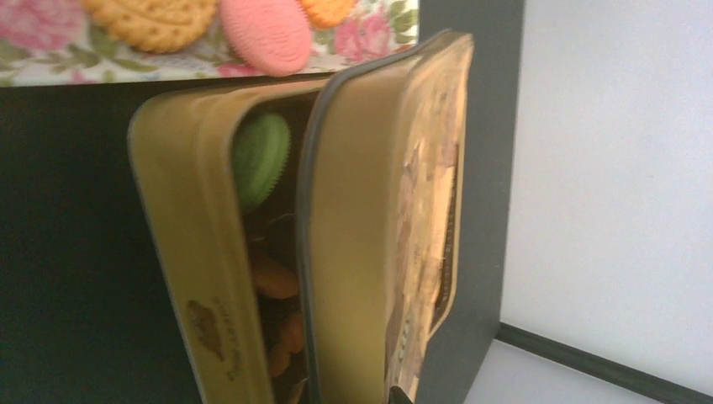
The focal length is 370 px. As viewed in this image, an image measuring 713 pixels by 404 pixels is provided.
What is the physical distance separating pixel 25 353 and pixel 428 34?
0.305 meters

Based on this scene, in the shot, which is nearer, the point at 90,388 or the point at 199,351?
the point at 90,388

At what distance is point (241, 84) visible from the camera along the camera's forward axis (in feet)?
0.495

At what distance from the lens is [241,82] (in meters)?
0.152

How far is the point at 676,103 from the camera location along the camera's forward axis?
48.1 centimetres

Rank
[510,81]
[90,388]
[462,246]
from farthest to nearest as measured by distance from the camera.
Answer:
[510,81]
[462,246]
[90,388]

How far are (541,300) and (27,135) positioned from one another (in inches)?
31.86

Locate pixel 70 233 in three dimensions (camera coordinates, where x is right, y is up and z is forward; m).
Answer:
(-0.095, -0.010, 0.121)

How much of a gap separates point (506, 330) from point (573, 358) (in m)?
0.131

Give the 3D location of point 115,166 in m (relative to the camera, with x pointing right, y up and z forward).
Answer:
(-0.084, 0.013, 0.129)

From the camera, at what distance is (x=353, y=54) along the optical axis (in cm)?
21.7

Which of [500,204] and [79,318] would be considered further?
[500,204]

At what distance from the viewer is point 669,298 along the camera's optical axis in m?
0.582

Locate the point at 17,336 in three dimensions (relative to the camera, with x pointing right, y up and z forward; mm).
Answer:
(-107, -42, 115)

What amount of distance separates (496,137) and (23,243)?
0.515 m

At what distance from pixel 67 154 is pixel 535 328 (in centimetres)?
85.2

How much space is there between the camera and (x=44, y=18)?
4.07 inches

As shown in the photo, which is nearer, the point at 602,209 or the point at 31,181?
the point at 31,181

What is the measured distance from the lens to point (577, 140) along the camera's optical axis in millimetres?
571

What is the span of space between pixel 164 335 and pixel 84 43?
4.52 inches

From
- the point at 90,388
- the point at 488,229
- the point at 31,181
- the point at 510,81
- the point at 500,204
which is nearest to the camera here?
the point at 31,181

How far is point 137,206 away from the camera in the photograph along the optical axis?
0.449 feet

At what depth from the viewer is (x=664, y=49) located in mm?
467
